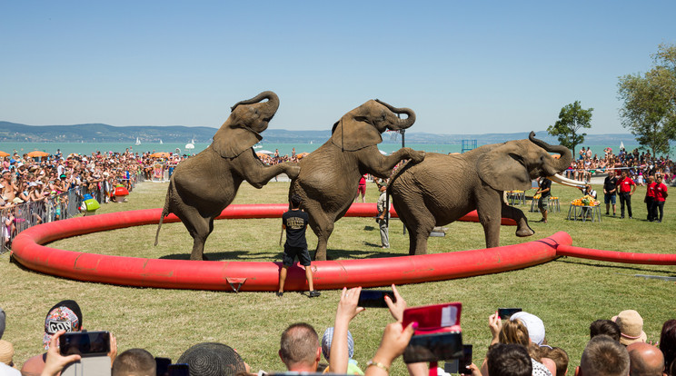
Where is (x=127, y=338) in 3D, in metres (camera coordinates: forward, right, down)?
(7.23, -2.82, 2.02)

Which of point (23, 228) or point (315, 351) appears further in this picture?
point (23, 228)

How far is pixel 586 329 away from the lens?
294 inches

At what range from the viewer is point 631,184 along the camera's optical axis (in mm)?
20297

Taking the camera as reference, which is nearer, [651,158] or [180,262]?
[180,262]

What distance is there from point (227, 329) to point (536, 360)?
15.7 feet

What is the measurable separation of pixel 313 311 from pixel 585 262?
6.75 metres

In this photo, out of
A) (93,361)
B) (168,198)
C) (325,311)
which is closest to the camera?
(93,361)

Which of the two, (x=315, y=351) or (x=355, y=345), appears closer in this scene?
(x=315, y=351)

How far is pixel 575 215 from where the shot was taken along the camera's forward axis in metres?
18.8

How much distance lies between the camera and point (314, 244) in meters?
14.6

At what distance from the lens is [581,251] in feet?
37.1

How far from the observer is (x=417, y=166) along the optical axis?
11.3 meters

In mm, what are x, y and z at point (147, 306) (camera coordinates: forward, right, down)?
(8617, -3042, 1895)

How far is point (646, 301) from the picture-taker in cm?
877

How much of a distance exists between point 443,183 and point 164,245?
24.8 ft

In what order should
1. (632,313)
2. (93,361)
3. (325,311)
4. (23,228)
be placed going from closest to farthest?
(93,361) → (632,313) → (325,311) → (23,228)

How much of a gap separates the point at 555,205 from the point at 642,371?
66.0 feet

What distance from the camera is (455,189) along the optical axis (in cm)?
1114

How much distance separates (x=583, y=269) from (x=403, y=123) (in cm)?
478

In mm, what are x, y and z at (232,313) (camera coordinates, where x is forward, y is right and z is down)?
(8227, -1615, 1920)

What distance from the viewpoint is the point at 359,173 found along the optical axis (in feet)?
37.0

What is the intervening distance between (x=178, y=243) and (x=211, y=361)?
1099 centimetres
